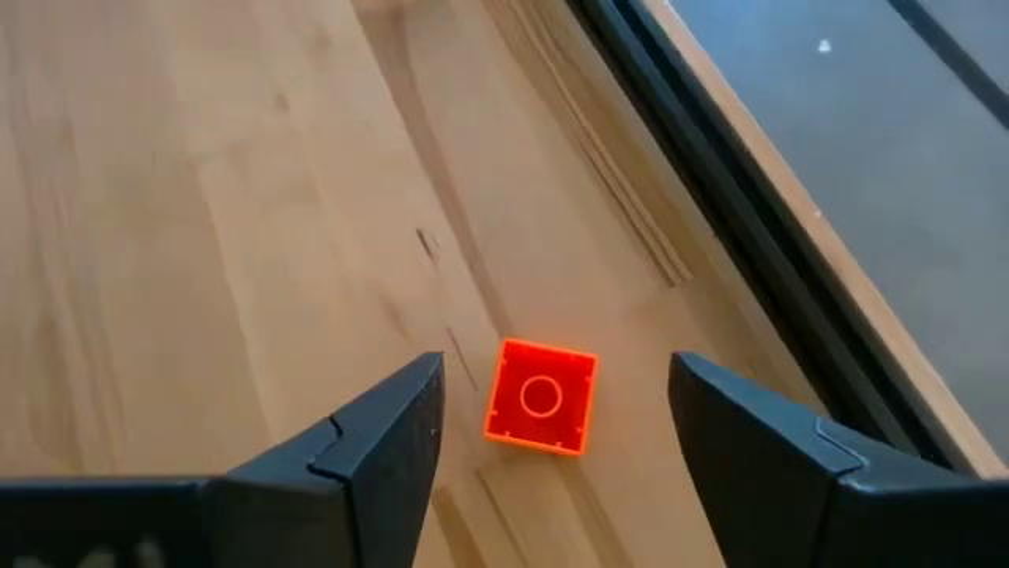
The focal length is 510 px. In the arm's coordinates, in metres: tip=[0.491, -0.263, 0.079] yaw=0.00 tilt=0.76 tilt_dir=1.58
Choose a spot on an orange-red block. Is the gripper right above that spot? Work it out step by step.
Orange-red block: pixel (544, 381)
Where the gripper would land: (551, 415)
Gap right in the image ≈ -0.002 m
Gap up in the image ≈ 0.011 m
Image right, in the arm's axes = (cos(yaw), sin(yaw)) = (cos(0.00), sin(0.00)) = (1.000, 0.000)
Image up, in the arm's axes = (-sin(yaw), cos(yaw)) = (0.000, 1.000)
Move = gap right × image right + gap up × image up = -0.002 × (1.000, 0.000) + 0.011 × (0.000, 1.000) = (-0.002, 0.011) m
Target = tip + move = (0.491, -0.263) + (-0.002, 0.011) = (0.489, -0.252) m
Distance to move = √((-0.002)² + 0.011²) = 0.011 m
Lined up (within 0.02 m)? 0.011 < 0.02, so yes
